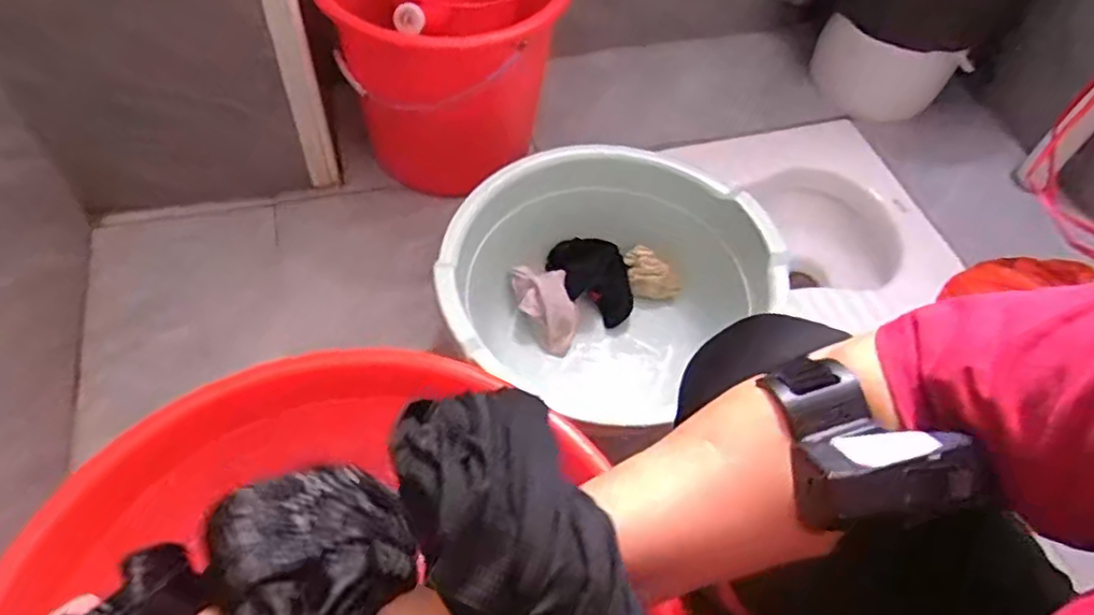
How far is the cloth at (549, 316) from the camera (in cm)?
88.0
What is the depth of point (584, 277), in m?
0.89
